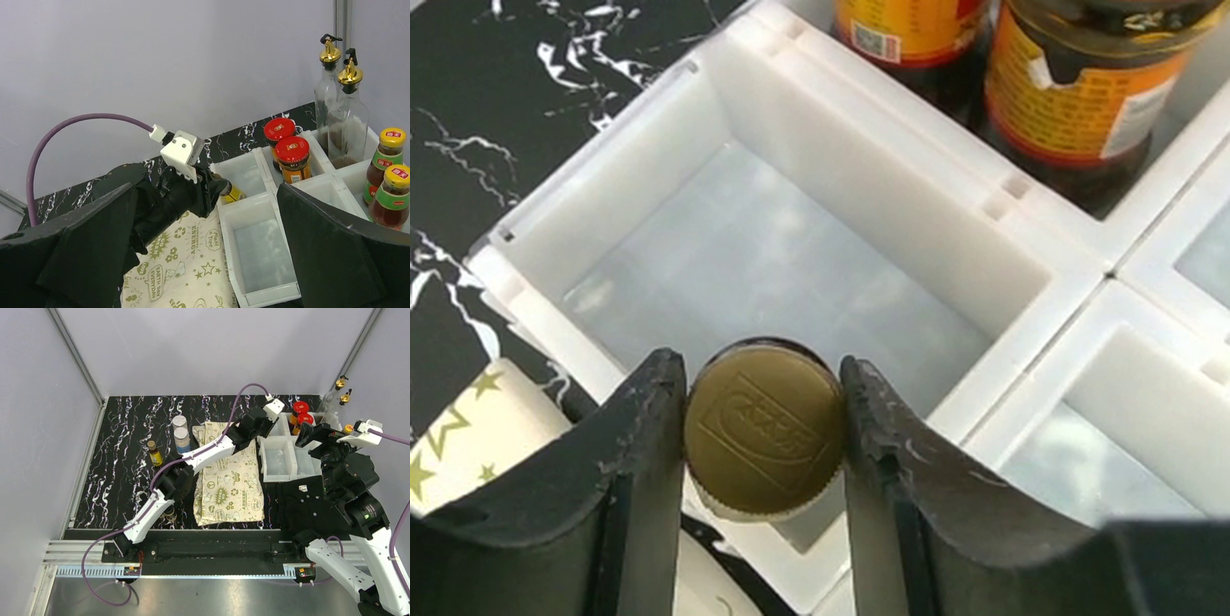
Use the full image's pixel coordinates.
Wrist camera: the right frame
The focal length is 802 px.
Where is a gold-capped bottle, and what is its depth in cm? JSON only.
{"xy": [766, 433], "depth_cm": 12.8}
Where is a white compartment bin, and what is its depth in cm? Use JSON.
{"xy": [739, 81], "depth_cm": 28.1}
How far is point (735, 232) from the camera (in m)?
0.319
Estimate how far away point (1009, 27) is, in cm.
23.2
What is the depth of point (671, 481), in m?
0.120
